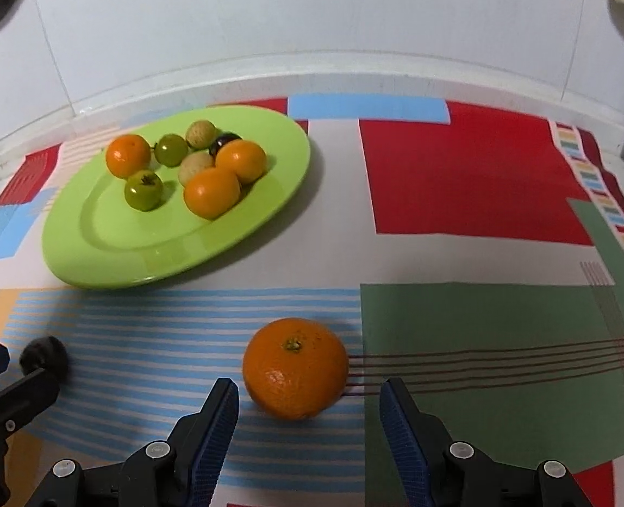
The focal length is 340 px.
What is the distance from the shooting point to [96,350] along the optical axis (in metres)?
0.152

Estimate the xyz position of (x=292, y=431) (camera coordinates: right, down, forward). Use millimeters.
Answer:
(-8, 73, 123)

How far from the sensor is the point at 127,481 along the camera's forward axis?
0.055m

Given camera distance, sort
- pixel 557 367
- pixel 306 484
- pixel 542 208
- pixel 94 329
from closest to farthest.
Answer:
pixel 306 484, pixel 557 367, pixel 94 329, pixel 542 208

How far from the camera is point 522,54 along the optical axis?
0.258 metres

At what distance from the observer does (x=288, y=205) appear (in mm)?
218

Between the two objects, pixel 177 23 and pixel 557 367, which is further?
pixel 177 23

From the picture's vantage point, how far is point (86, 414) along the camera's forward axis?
0.127m

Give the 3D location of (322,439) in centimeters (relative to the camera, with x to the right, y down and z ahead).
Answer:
(0.4, 7.5, 12.1)

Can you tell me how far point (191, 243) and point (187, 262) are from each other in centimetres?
2.0

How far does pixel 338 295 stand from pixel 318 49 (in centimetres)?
25.5

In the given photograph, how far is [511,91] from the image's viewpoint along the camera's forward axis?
11.04 inches

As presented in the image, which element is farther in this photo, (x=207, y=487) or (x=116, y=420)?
(x=116, y=420)

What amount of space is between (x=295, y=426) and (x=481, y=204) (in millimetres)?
188

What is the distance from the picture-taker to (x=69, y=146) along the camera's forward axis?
320 millimetres

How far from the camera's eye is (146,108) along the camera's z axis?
0.315m

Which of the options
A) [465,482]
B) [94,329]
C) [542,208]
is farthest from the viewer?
[542,208]

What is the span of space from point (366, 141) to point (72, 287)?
252 mm

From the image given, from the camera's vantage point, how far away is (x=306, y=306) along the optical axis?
0.542ft

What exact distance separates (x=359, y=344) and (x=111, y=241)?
0.583 ft

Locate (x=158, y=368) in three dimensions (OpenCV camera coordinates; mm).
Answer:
(-76, 54, 145)

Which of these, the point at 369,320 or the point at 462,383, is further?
the point at 369,320

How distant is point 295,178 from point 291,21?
0.619ft
